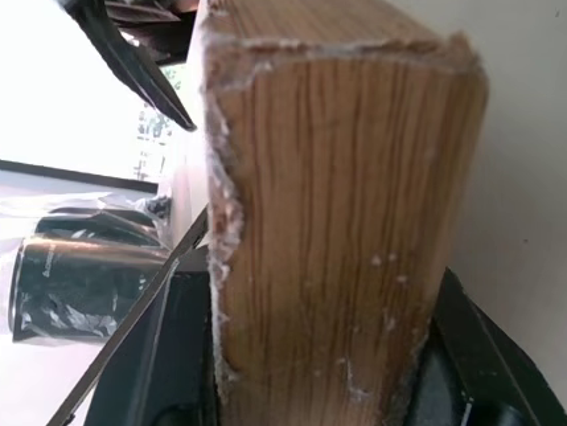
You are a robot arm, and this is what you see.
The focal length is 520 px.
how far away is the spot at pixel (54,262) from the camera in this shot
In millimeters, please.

411 mm.

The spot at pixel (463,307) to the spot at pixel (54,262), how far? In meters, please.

0.397 m.

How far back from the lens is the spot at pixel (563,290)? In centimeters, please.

8.0 cm.

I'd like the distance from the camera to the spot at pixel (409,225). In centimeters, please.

6.1 cm.

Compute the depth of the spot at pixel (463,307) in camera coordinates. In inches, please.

3.0 in.

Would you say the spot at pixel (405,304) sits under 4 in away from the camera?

Yes.

